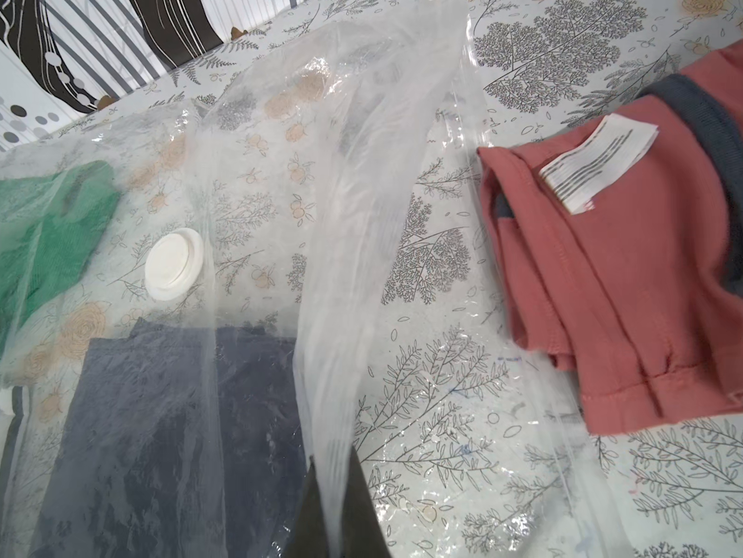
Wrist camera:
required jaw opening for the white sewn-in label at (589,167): 3.0 cm.
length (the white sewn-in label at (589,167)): 6.7 cm.
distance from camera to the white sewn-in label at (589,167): 19.2 cm.
